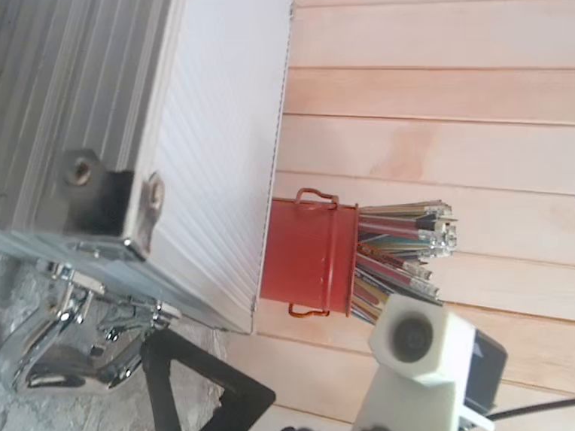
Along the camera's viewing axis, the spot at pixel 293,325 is 635 mm out.
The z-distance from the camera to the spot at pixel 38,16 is 120 mm.
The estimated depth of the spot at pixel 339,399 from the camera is 632 mm.
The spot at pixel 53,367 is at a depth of 180 mm.
